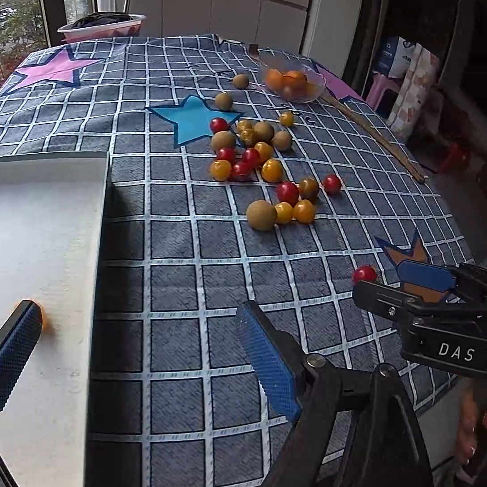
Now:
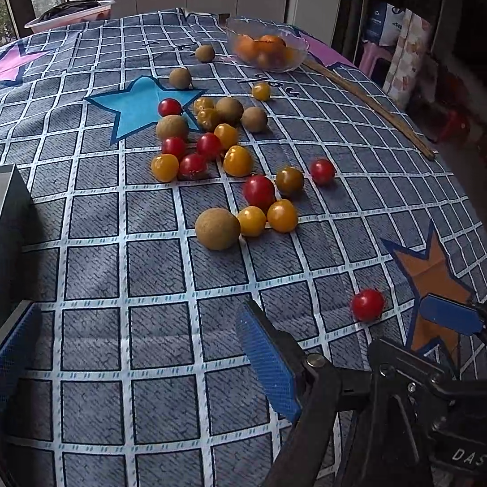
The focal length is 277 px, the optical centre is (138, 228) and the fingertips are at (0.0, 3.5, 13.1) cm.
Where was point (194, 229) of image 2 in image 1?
[244, 215]
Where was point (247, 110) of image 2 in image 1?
[278, 133]
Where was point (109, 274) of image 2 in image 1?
[185, 241]
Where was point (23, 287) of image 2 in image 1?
[115, 248]
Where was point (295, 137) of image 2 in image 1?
[311, 157]
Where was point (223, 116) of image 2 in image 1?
[260, 136]
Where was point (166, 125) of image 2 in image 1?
[219, 138]
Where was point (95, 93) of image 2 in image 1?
[153, 105]
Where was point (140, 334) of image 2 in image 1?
[210, 284]
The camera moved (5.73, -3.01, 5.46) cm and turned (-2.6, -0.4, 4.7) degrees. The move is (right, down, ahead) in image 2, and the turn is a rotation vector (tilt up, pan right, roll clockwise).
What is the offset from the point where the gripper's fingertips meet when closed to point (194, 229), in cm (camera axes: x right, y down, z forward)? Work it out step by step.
Match in image 1: (244, 215)
Lens distortion: too large to triangulate
Depth ≈ 17.9 cm
Right of the camera = (x − centre x) × depth ÷ focal length = (194 − 138) × 17.9 ÷ 277 = 3.6 cm
Down from the camera = (y − centre y) × depth ÷ focal length = (229 − 228) × 17.9 ÷ 277 = 0.1 cm
Offset = (right, down, depth) − fingertips = (3.6, 0.1, 17.9) − (0.0, 3.5, 13.1) = (3.6, -3.4, 4.8) cm
Between the fingers? no
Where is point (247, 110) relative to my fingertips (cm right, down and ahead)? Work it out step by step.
Match in image 1: (278, 133)
Lens distortion: too large to triangulate
Depth ≈ 21.9 cm
Right of the camera ≈ 9.8 cm
Down from the camera ≈ -10.5 cm
Offset = (right, down, depth) − fingertips = (9.8, -10.5, 21.9) − (0.0, 3.5, 13.1) = (9.8, -14.0, 8.8) cm
Between the fingers? no
